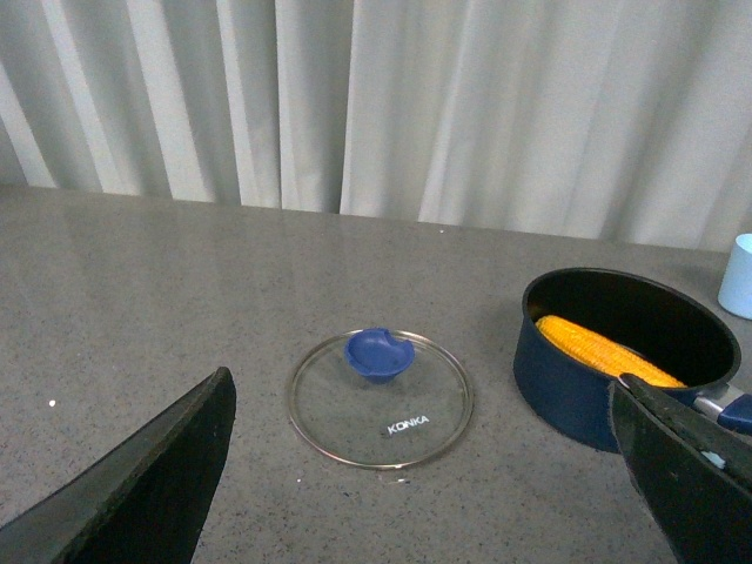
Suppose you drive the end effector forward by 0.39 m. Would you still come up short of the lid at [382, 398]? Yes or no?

no

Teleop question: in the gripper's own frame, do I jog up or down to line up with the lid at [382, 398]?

down

